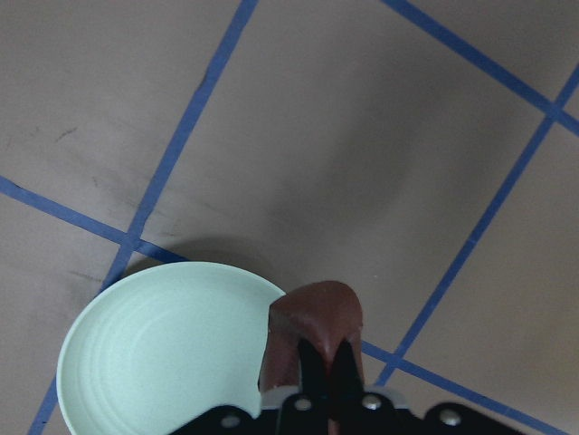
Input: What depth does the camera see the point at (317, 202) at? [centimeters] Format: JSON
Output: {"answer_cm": 32.0}
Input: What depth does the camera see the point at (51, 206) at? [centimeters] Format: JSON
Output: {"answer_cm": 29.8}
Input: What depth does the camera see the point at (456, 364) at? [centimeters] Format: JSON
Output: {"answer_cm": 37.1}
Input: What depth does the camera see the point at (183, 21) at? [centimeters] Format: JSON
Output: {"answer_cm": 27.9}
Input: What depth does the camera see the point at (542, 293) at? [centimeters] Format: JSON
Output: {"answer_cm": 36.4}
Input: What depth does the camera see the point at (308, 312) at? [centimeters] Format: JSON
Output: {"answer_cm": 15.2}
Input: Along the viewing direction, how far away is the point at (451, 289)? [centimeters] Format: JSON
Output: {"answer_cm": 35.2}
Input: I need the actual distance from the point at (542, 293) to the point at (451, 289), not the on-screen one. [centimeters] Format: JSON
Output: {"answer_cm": 8.5}
